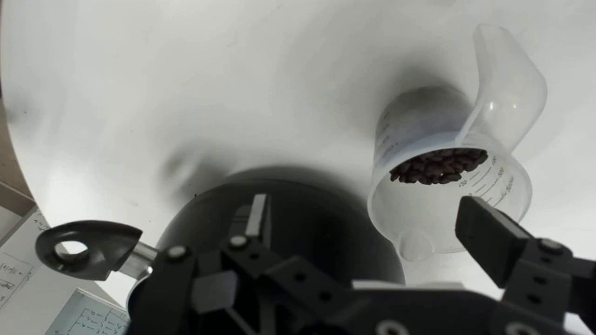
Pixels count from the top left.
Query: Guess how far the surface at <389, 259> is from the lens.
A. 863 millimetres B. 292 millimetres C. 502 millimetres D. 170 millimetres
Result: B. 292 millimetres
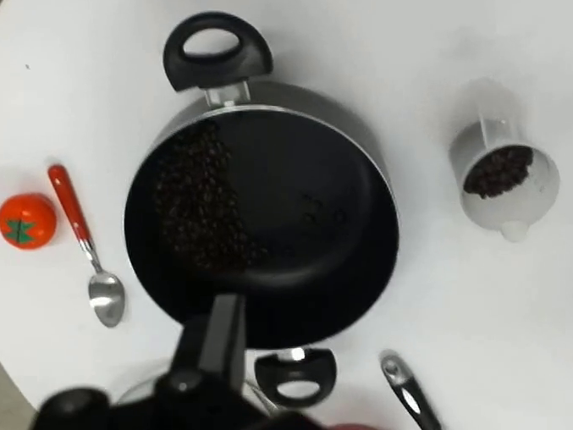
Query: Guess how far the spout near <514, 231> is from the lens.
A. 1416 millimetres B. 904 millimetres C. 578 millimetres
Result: C. 578 millimetres
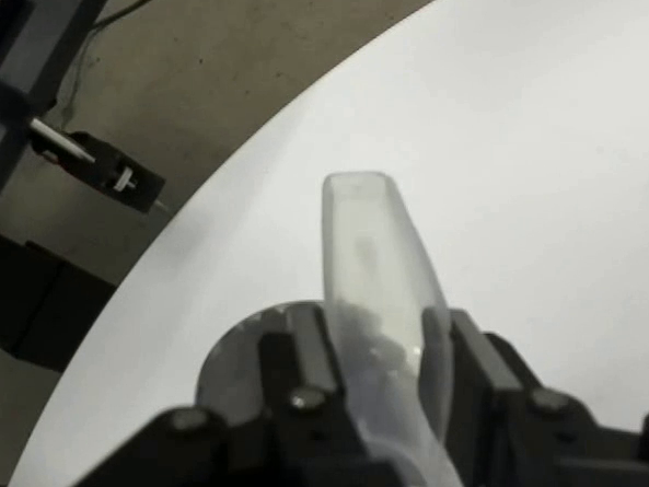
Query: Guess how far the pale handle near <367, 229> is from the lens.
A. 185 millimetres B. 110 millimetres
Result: A. 185 millimetres
